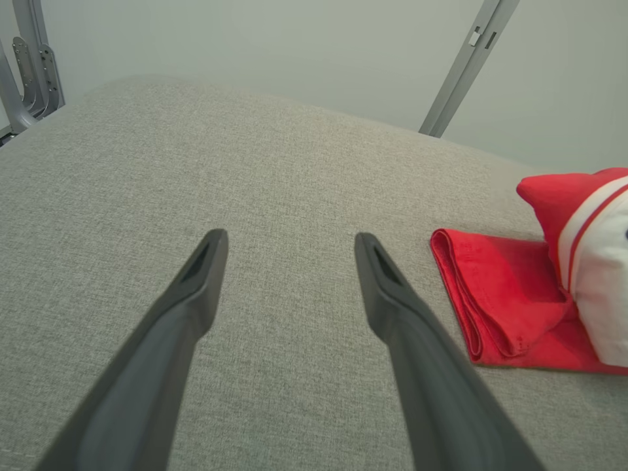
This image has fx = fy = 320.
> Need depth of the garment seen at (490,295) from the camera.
25.0 cm
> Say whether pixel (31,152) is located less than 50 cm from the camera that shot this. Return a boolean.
true
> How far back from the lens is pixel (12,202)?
21.4 cm
